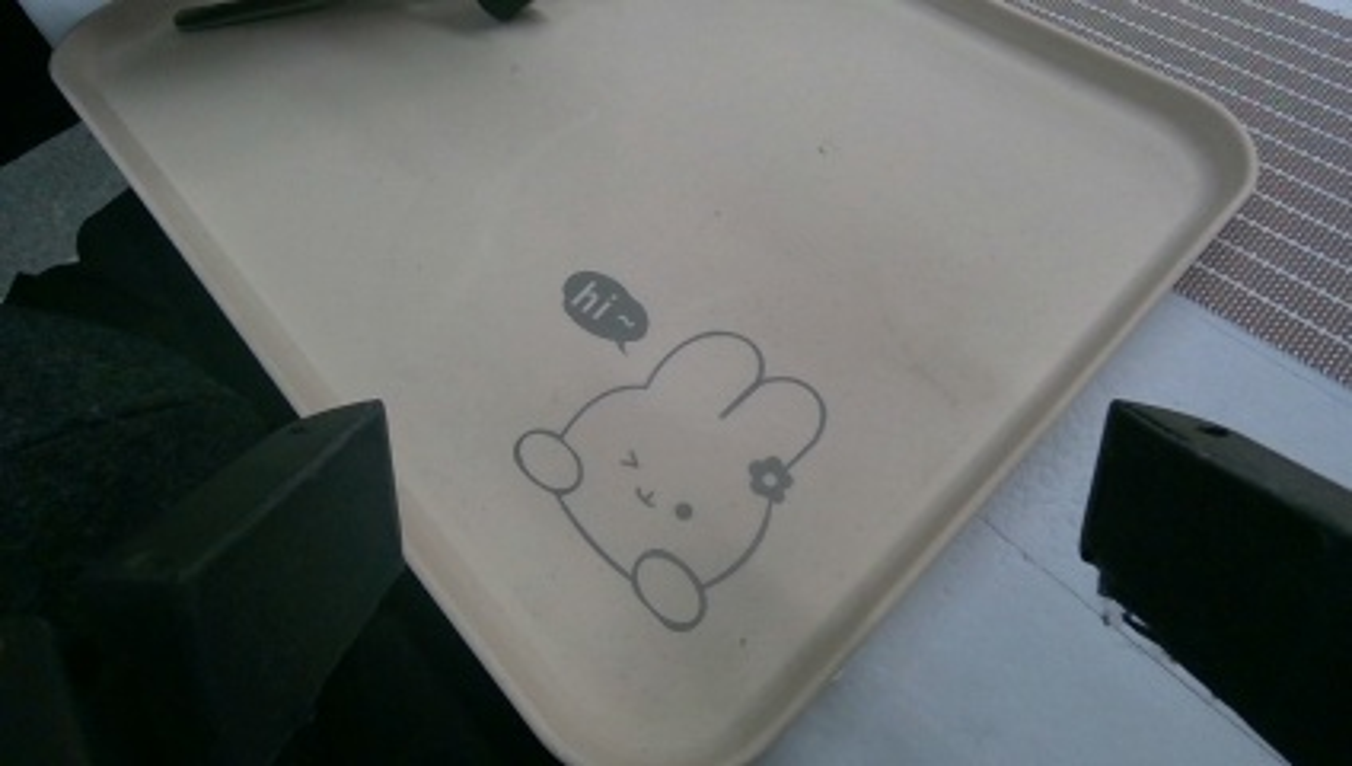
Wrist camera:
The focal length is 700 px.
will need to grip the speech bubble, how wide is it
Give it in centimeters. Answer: 1.7 cm
